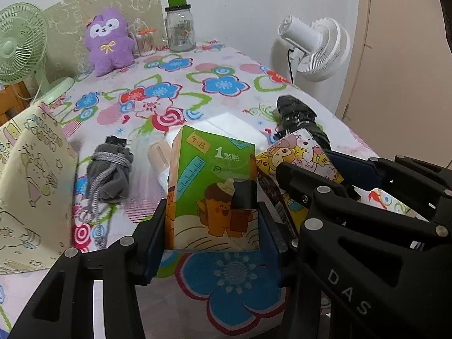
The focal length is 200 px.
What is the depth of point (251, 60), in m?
0.417
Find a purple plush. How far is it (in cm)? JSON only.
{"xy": [109, 43], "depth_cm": 41.4}
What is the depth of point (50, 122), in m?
0.157
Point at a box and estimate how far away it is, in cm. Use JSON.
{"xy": [211, 197], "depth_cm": 9.9}
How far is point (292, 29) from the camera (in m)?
0.533
